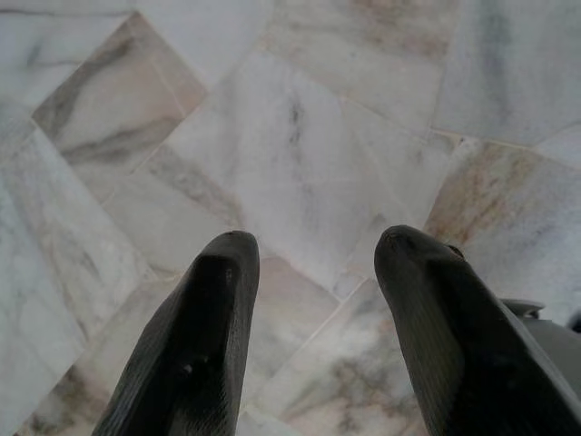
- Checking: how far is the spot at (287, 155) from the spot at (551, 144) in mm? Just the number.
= 471
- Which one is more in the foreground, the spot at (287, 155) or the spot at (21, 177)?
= spot at (287, 155)
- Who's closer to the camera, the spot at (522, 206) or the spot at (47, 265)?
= spot at (522, 206)
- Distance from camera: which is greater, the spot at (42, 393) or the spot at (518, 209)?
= spot at (42, 393)
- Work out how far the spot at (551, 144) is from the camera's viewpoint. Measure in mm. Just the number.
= 647
